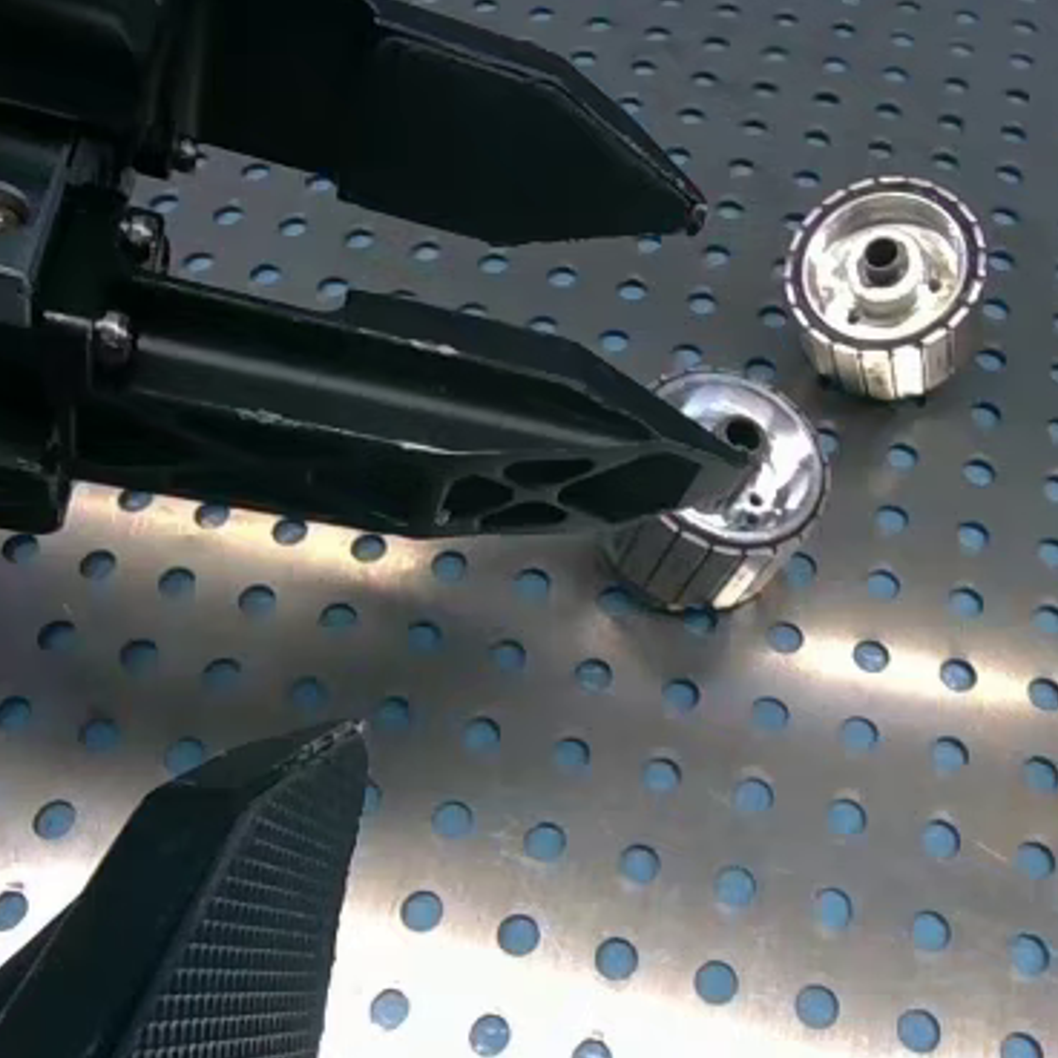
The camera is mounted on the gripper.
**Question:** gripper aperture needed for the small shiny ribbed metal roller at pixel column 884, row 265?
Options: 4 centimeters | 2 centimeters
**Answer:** 4 centimeters

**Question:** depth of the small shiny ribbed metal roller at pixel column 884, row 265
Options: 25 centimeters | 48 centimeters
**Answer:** 25 centimeters

